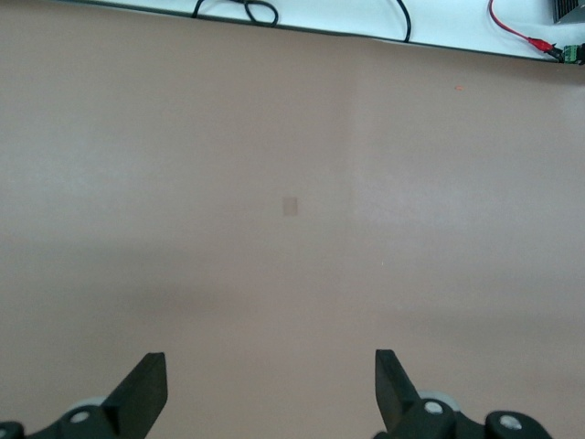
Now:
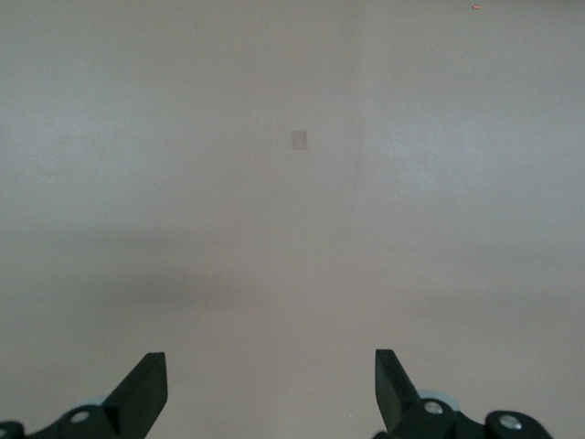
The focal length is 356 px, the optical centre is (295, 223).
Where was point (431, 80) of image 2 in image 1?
[418, 153]
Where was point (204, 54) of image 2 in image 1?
[202, 123]
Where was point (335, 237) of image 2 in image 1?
[323, 301]
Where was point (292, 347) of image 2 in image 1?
[277, 412]
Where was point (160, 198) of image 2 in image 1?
[152, 258]
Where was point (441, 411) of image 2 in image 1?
on the gripper
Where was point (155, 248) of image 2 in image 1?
[145, 308]
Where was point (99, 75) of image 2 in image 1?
[100, 140]
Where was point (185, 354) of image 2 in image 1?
[168, 417]
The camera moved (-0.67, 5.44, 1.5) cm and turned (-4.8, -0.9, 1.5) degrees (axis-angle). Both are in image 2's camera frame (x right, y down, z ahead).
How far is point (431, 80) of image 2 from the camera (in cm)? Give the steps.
In image 1: (418, 153)
Lens distortion: small
With the camera's turn undone = (418, 153) rotated by (4.8, 0.9, -1.5) degrees = (425, 118)
Shift in y = 118 − 80 = 38 px
Pixels from centre = 118 − 223 = -105 px
Depth = (focal length × move down − pixels from centre × move ahead) ÷ shift = (356 × 5.44 − (-105) × 1.5) ÷ 38 = (1936.64 − (-157.5)) ÷ 38 = 2094.14 ÷ 38 = 55.1 cm
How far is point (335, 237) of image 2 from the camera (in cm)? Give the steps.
In image 1: (323, 301)
Lens distortion: small
With the camera's turn undone = (323, 301) rotated by (4.8, 0.9, -1.5) degrees = (330, 270)
Shift in y = 270 − 237 = 33 px
Pixels from centre = 270 − 223 = 47 px
Depth = (focal length × move down − pixels from centre × move ahead) ÷ shift = (356 × 5.44 − 47 × 1.5) ÷ 33 = (1936.64 − 70.5) ÷ 33 = 1866.14 ÷ 33 = 56.5 cm
